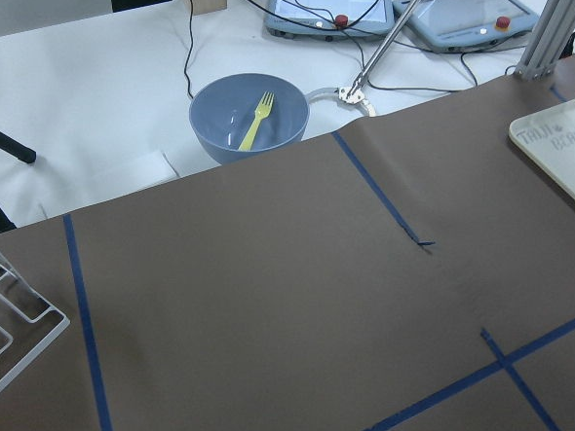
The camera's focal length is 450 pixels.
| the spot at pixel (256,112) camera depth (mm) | 805 |
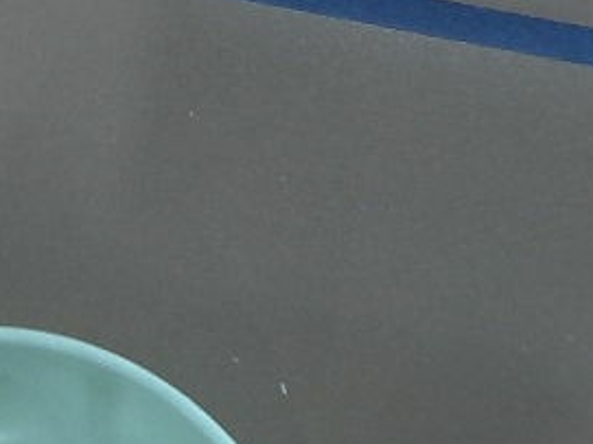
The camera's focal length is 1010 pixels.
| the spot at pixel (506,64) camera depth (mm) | 261 |
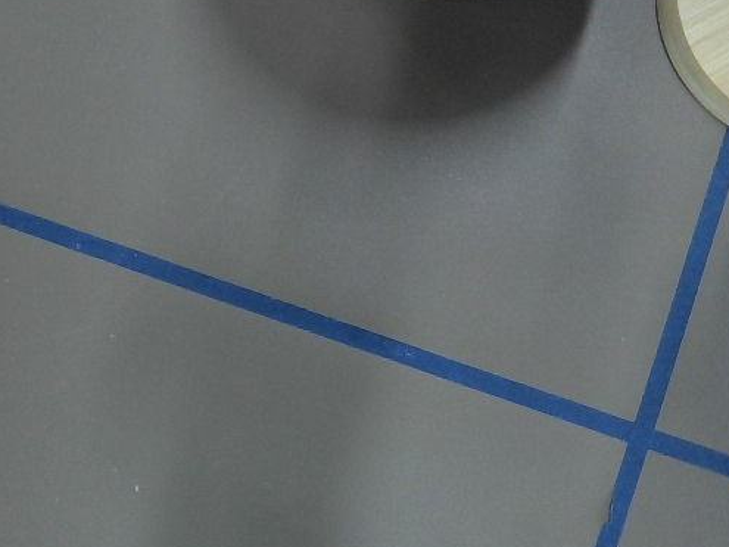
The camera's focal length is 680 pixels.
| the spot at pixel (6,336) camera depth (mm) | 331 |
